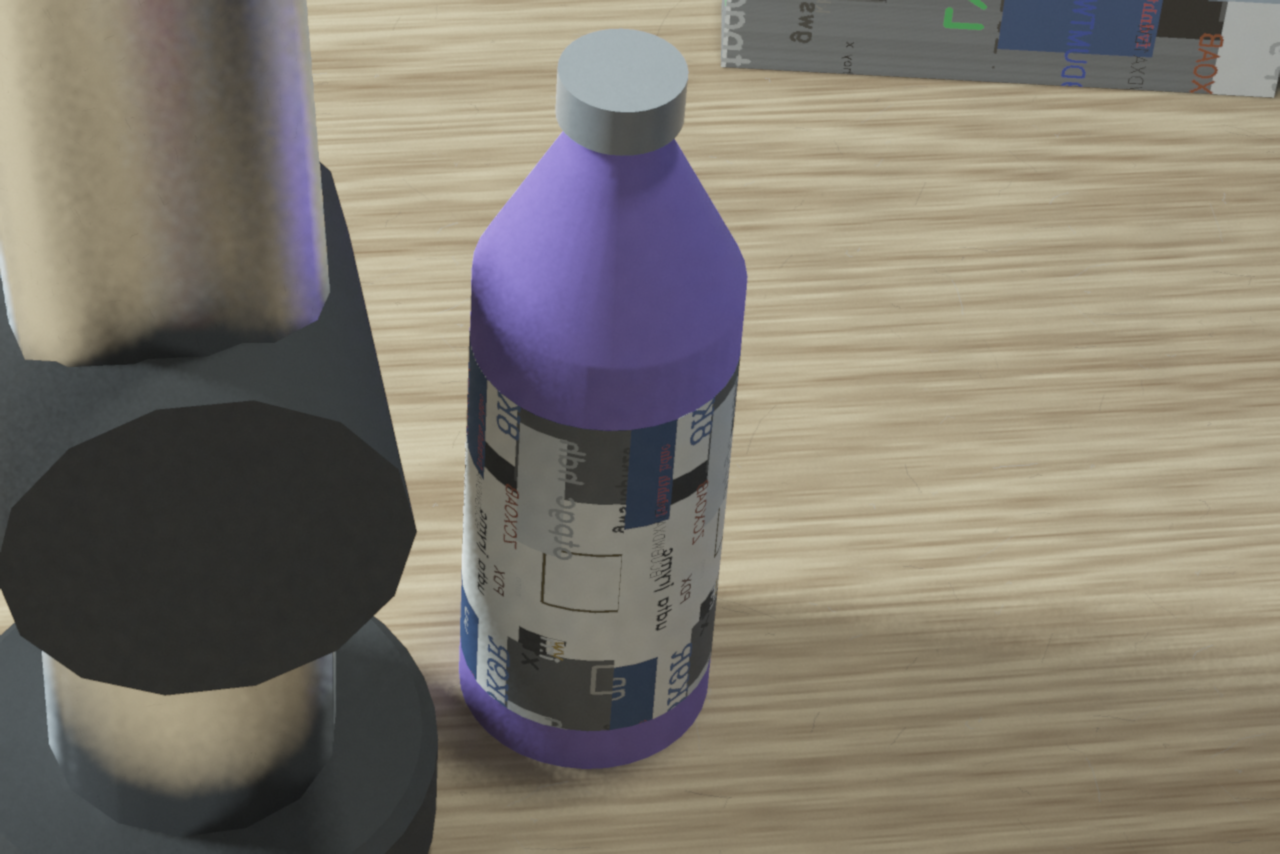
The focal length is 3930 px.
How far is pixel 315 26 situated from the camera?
123.3 cm

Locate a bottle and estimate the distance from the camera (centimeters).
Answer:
(599, 424), 93.3 centimeters

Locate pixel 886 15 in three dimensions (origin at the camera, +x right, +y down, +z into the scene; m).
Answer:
(0.076, -0.127, 1.212)

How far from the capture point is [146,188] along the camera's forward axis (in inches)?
31.78

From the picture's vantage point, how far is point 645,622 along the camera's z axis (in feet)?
3.234

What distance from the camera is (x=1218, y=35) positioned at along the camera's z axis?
1215 mm

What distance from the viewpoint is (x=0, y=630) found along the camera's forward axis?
41.12 inches

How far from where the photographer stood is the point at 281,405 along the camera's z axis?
838mm

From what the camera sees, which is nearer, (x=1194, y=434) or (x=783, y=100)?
(x=1194, y=434)

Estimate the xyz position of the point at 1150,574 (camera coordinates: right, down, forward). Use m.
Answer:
(0.141, 0.041, 1.082)

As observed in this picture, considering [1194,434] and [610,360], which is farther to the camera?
[1194,434]

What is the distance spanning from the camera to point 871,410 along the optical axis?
3.682 feet

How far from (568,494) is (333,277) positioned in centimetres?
9.5

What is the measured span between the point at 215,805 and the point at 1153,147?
1.352ft

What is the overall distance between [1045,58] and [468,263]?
0.655 feet

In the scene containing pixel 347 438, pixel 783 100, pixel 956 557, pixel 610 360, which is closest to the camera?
pixel 347 438

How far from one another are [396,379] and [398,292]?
0.037m

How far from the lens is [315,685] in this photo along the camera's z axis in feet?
3.099
